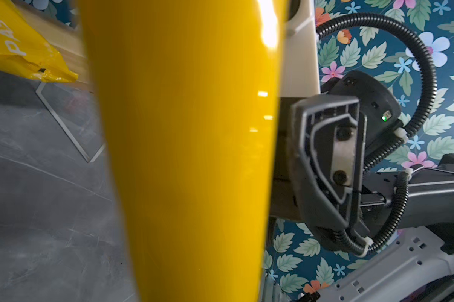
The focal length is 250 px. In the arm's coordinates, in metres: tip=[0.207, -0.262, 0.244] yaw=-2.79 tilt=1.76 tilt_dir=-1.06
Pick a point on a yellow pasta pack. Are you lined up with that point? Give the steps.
Yellow pasta pack: at (2, 43)
Spot straight below the gripper: below the image
Error right in the image ≈ -0.197 m
Error up in the image ≈ 0.151 m
Image right, in the arm's axes = (cos(yaw), sin(yaw)) = (cos(-2.79), sin(-2.79)) = (-0.939, -0.344)
Image up, in the arm's axes = (-sin(yaw), cos(yaw)) = (0.344, -0.939)
Move = error right * image right + error up * image up = -0.197 * (-0.939, -0.344) + 0.151 * (0.344, -0.939) = (0.237, -0.074) m
Goal = tip + move = (0.207, -0.262) + (0.237, -0.074) = (0.444, -0.336) m
Distance to move = sqrt(0.237^2 + (-0.074)^2) = 0.248 m
Lined up (within 0.02 m)? 0.248 >= 0.02, so no
